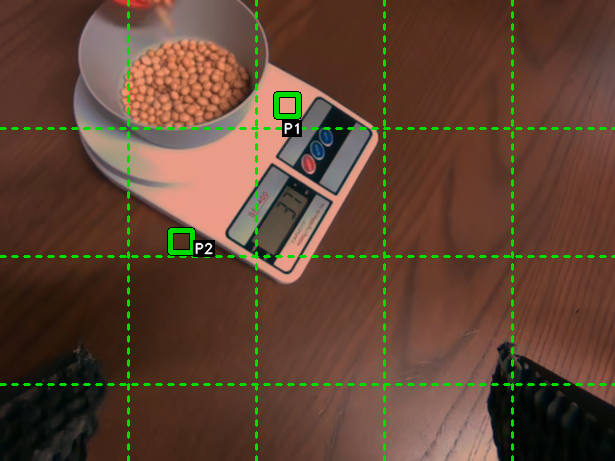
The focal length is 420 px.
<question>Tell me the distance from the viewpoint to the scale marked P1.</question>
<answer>33.6 cm from the camera.</answer>
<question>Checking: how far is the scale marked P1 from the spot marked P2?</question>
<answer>I get 13.7 cm.</answer>
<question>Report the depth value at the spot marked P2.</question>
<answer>About 31.3 cm from the camera.</answer>
